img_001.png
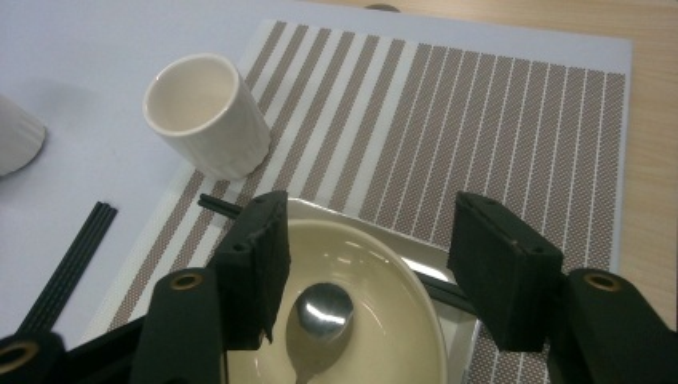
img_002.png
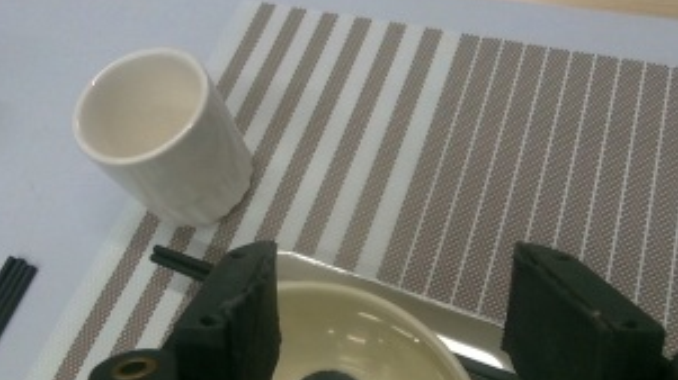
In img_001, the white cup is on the left.
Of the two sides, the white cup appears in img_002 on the left.
